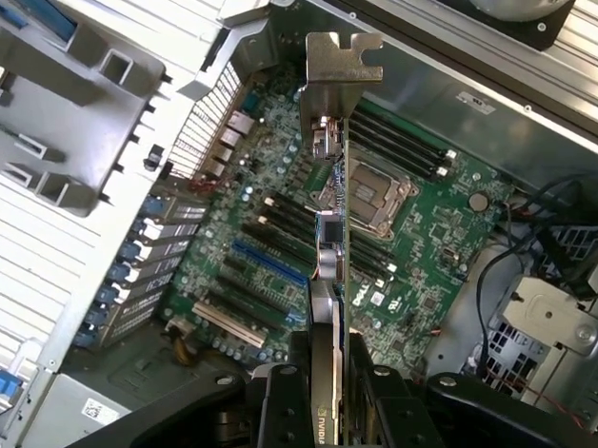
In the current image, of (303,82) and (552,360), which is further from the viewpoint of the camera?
(303,82)

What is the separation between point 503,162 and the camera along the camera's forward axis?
15.01 inches

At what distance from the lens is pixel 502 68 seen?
0.41m

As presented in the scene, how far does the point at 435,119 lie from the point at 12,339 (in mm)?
544

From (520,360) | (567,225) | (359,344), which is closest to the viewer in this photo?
(359,344)

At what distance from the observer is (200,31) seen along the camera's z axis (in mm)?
435

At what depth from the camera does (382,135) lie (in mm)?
407

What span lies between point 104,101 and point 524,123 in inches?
16.87

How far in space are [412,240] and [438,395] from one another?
0.32 metres

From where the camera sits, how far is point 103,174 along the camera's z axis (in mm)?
438

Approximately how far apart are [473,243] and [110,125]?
43.2 centimetres

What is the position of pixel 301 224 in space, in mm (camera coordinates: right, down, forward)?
(3, 0, 410)

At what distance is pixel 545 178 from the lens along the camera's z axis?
0.36m

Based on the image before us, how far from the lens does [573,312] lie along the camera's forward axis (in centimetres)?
32.6

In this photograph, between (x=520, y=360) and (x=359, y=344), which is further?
(x=520, y=360)

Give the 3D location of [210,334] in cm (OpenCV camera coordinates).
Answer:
(-9.8, 12.3, 41.7)

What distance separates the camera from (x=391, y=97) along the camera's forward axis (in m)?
0.38

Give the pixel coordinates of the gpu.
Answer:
(334, 254)
